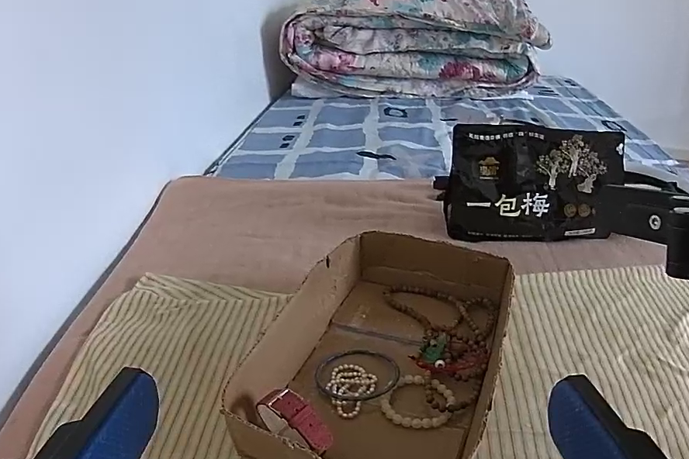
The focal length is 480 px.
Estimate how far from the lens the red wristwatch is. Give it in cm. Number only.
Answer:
29.8
